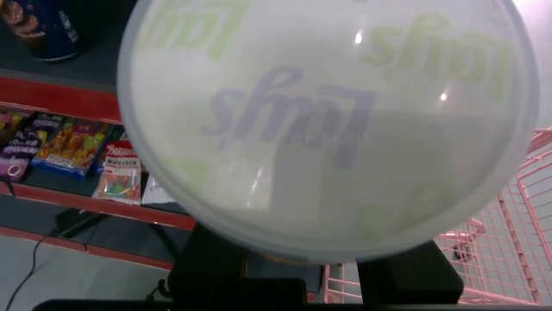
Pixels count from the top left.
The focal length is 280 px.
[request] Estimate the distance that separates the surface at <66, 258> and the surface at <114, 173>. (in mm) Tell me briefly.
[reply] ~661 mm
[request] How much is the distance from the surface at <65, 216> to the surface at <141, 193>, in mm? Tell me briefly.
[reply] ~590 mm
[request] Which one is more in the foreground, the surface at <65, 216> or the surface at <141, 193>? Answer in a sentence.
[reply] It looks like the surface at <141, 193> is nearer.
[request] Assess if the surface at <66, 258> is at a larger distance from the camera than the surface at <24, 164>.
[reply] yes
